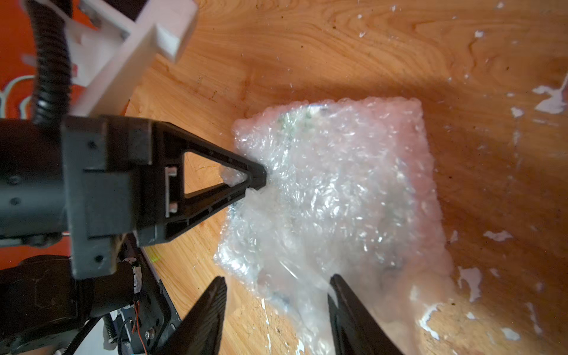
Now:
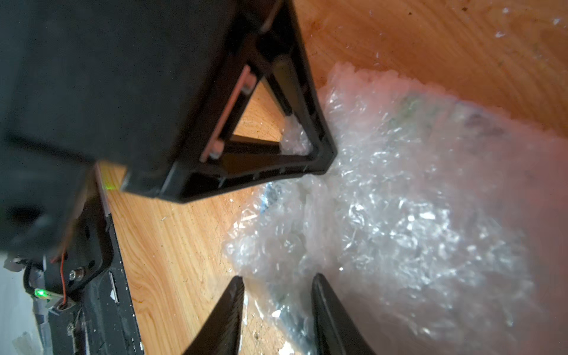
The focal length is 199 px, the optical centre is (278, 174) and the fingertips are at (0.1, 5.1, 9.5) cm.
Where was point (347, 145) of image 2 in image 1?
[267, 161]
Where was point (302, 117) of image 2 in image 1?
[224, 164]
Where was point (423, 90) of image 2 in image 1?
[287, 110]
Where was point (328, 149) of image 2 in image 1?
[254, 171]
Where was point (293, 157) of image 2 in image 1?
[234, 186]
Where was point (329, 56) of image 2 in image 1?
[262, 100]
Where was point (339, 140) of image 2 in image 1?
[261, 161]
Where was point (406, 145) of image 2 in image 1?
[298, 146]
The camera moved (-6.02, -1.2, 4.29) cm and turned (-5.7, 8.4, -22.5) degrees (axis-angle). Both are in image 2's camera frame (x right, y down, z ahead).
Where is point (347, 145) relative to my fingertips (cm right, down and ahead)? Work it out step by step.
Match in image 1: (267, 161)
Lens distortion: small
With the camera's turn undone = (267, 161) rotated by (5.7, -8.4, 22.5) degrees = (248, 132)
Disparity in x = 248 − 347 = -99 px
Pixels from centre = 248 − 278 = -30 px
Depth = (focal length × move right − pixels from centre × move ahead) ÷ disparity = (199 × (-6.02) − (-30) × 4.29) ÷ (-99) = (-1197.98 − (-128.7)) ÷ (-99) = -1069.28 ÷ (-99) = 10.8 cm
Right of the camera = (x − centre x) × depth ÷ focal length = (347 − 278) × 10.8 ÷ 199 = 3.7 cm
Down from the camera = (y − centre y) × depth ÷ focal length = (145 − 174) × 10.8 ÷ 199 = -1.6 cm
From the fingertips = (right, down, depth) − fingertips = (3.7, -1.6, 10.8) − (0.1, 5.1, 9.5) = (3.6, -6.7, 1.3) cm
If I closed now, would that point be between the fingertips? no
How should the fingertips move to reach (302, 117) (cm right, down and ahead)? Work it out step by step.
Match in image 1: (224, 164)
Lens distortion: small
With the camera's turn undone = (224, 164) rotated by (5.7, -8.4, 22.5) degrees = (203, 116)
Disparity in x = 203 − 302 = -99 px
Pixels from centre = 203 − 278 = -75 px
Depth = (focal length × move right − pixels from centre × move ahead) ÷ disparity = (199 × (-6.02) − (-75) × 4.29) ÷ (-99) = (-1197.98 − (-321.75)) ÷ (-99) = -876.23 ÷ (-99) = 8.9 cm
Right of the camera ≈ 1.1 cm
Down from the camera ≈ -2.3 cm
From the fingertips = (right, down, depth) − fingertips = (1.1, -2.3, 8.9) − (0.1, 5.1, 9.5) = (1.0, -7.4, -0.6) cm
If I closed now, would that point be between the fingertips? no
